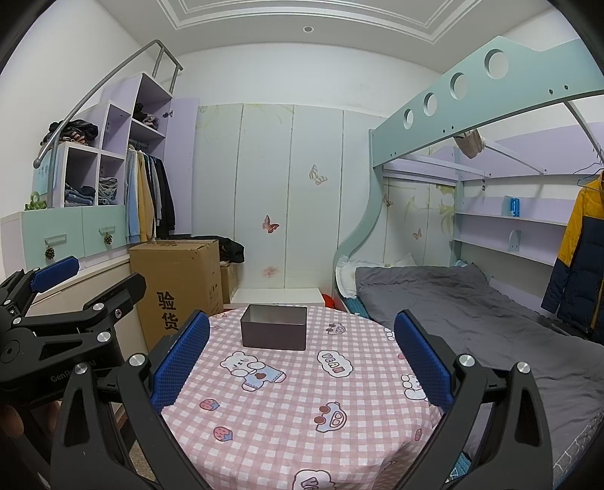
Q1. what is distance of the point at column 326, row 50 to the camera
A1. Estimated at 1.53 m.

Q2. what is distance of the point at column 362, row 303 to the camera
A2. Estimated at 1.38 m.

Q3. what is distance of the point at column 155, row 325 to the camera
A3. Estimated at 1.04 m.

Q4. what is distance of the point at column 247, row 89 to the camera
A4. Estimated at 1.54 m.

